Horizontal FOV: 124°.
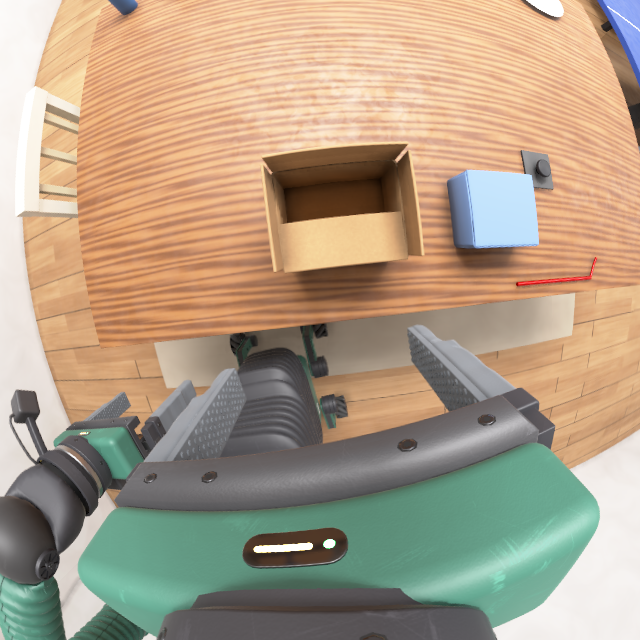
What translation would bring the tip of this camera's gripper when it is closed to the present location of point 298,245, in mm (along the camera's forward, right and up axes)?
(304, -39, 155)

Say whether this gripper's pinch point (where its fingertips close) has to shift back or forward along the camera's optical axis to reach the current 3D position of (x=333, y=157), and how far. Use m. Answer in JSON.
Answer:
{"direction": "forward", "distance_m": 0.231}

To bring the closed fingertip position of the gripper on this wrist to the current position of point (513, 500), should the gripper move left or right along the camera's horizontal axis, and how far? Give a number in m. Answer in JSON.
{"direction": "right", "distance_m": 0.031}

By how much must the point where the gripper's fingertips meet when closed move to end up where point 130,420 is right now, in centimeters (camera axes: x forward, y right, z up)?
(4.7, -18.3, -6.7)

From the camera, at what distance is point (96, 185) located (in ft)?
1.90

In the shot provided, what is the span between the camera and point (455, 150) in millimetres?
561

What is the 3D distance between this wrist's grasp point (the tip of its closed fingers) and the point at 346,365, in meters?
1.35

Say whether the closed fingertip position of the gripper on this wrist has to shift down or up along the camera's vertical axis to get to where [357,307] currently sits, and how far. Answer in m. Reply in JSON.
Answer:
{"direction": "up", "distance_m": 0.057}

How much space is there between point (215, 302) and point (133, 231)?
0.948 ft

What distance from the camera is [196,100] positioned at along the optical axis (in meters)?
0.54

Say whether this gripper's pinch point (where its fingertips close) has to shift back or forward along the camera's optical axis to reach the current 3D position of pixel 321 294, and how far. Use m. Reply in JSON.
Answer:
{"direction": "forward", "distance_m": 0.463}

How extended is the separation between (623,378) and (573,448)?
761 millimetres

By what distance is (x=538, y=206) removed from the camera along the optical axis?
1.908ft

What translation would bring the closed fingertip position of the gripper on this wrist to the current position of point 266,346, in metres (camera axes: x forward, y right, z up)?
(1.309, -0.276, -0.107)

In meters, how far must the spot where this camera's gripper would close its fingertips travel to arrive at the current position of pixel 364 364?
1.36

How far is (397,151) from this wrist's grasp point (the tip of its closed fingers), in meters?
0.38

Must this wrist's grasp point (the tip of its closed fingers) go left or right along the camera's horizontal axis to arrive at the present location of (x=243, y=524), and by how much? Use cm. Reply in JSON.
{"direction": "left", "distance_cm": 1.8}

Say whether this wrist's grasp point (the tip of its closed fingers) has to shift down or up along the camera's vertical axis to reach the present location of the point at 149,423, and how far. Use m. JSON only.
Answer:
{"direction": "down", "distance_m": 0.072}

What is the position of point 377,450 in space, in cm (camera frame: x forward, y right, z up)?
(6.4, 1.3, -3.0)

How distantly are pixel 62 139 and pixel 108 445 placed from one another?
228.0cm
